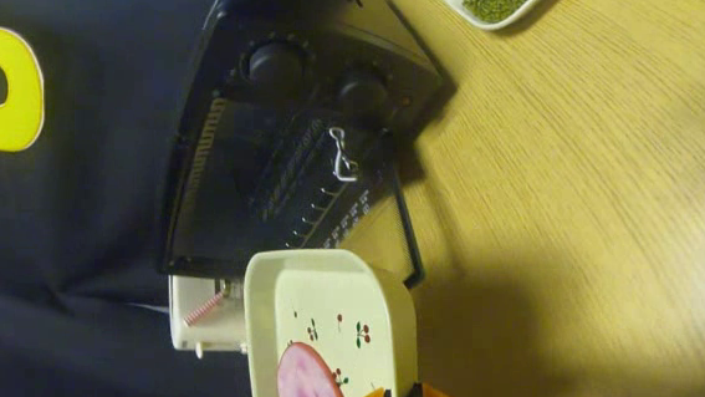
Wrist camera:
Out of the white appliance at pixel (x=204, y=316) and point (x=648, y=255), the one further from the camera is the white appliance at pixel (x=204, y=316).
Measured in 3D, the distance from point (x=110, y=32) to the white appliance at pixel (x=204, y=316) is 47.9 cm.
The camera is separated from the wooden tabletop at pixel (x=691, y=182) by 13.3 cm.
